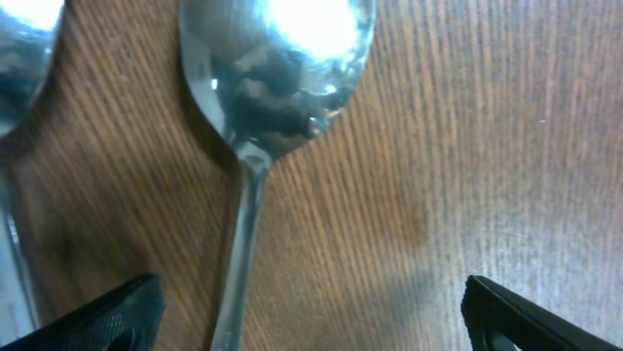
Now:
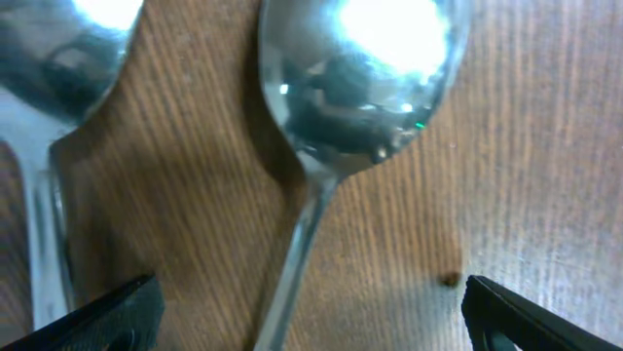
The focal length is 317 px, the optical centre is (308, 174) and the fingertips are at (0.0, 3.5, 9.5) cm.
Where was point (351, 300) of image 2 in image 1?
[306, 281]
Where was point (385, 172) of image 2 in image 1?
[322, 155]
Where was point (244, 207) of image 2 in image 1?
[193, 198]
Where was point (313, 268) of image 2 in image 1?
[266, 252]
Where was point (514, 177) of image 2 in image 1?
[445, 154]
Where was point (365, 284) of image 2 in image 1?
[317, 264]
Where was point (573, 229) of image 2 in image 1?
[506, 199]
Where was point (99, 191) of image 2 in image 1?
[49, 190]
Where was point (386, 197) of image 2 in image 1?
[327, 179]
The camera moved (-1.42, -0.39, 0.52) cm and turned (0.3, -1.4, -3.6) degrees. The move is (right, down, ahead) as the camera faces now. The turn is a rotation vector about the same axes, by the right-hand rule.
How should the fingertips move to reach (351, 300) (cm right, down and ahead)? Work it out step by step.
In image 1: (306, 281)
Lens distortion: small
Without the rotation = (306, 281) rotated by (-0.3, 1.4, 3.6) degrees = (307, 283)
Shift in x = 307 - 351 = -44 px
Pixels from centre = 307 - 308 = -1 px
Depth = (focal length * move right - pixels from centre * move ahead) / shift = (317 * (-1.42) - (-1) * 0.52) / (-44) = (-450.14 - (-0.52)) / (-44) = -449.62 / (-44) = 10.2 cm
Right of the camera = (x - centre x) * depth / focal length = (351 - 308) * 10.2 / 317 = 1.4 cm
Down from the camera = (y - centre y) * depth / focal length = (300 - 174) * 10.2 / 317 = 4.1 cm
Offset = (right, down, depth) - fingertips = (1.4, 4.1, 10.2) - (0.0, 3.5, 9.5) = (1.4, 0.6, 0.7) cm
If I closed now, would that point be between the fingertips? yes
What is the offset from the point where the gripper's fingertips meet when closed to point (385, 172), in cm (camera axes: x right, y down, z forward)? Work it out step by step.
In image 1: (322, 155)
Lens distortion: small
Without the rotation = (322, 155) rotated by (-0.3, 1.4, 3.6) degrees = (331, 158)
Shift in x = 331 - 385 = -54 px
Pixels from centre = 331 - 308 = 23 px
Depth = (focal length * move right - pixels from centre * move ahead) / shift = (317 * (-1.42) - 23 * 0.52) / (-54) = (-450.14 - 11.96) / (-54) = -462.1 / (-54) = 8.6 cm
Right of the camera = (x - centre x) * depth / focal length = (385 - 308) * 8.6 / 317 = 2.1 cm
Down from the camera = (y - centre y) * depth / focal length = (172 - 174) * 8.6 / 317 = -0.1 cm
Offset = (right, down, depth) - fingertips = (2.1, -0.1, 8.6) - (0.0, 3.5, 9.5) = (2.1, -3.6, -0.9) cm
If I closed now, would that point be between the fingertips? no
